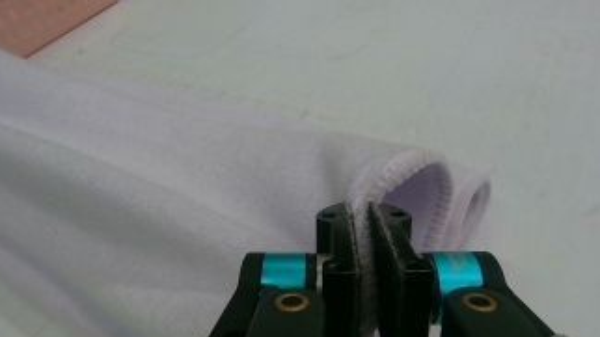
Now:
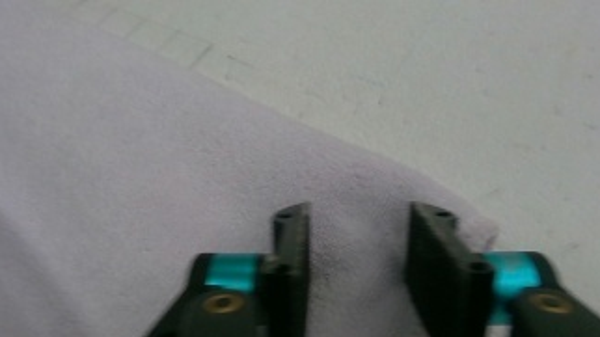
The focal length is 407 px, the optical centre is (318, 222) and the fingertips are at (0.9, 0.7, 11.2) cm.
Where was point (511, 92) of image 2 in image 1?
[497, 118]
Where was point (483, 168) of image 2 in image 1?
[483, 161]
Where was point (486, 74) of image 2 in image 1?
[481, 111]
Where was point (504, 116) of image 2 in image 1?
[493, 132]
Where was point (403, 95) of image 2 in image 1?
[430, 127]
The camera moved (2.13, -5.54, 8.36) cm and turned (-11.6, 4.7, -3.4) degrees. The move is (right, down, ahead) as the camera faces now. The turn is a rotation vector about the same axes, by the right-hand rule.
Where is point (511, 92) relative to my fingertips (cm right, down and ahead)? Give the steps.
In image 1: (497, 118)
Lens distortion: small
With the camera's turn undone = (497, 118) rotated by (11.6, -4.7, 3.4) degrees = (478, 40)
Parallax in y = 40 - 92 = -52 px
Pixels from centre = 40 - 222 = -182 px
Depth = (focal length · move down - pixels from centre · move ahead) / parallax = (407 · (-5.54) - (-182) · 8.36) / (-52) = (-2254.78 - (-1521.52)) / (-52) = -733.26 / (-52) = 14.1 cm
Right of the camera = (x - centre x) · depth / focal length = (511 - 318) · 14.1 / 407 = 6.7 cm
Down from the camera = (y - centre y) · depth / focal length = (92 - 222) · 14.1 / 407 = -4.5 cm
From the fingertips = (right, down, depth) - fingertips = (6.7, -4.5, 14.1) - (0.9, 0.7, 11.2) = (5.8, -5.2, 2.9) cm
Is that point where the fingertips would close? no
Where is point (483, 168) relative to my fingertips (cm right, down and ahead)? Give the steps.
In image 1: (483, 161)
Lens distortion: small
With the camera's turn undone = (483, 161) rotated by (11.6, -4.7, 3.4) degrees = (458, 86)
Parallax in y = 86 - 168 = -82 px
Pixels from centre = 86 - 222 = -136 px
Depth = (focal length · move down - pixels from centre · move ahead) / parallax = (407 · (-5.54) - (-136) · 8.36) / (-82) = (-2254.78 - (-1136.96)) / (-82) = -1117.82 / (-82) = 13.6 cm
Right of the camera = (x - centre x) · depth / focal length = (483 - 318) · 13.6 / 407 = 5.5 cm
Down from the camera = (y - centre y) · depth / focal length = (168 - 222) · 13.6 / 407 = -1.8 cm
From the fingertips = (right, down, depth) - fingertips = (5.5, -1.8, 13.6) - (0.9, 0.7, 11.2) = (4.6, -2.5, 2.4) cm
Is that point where the fingertips would close? no
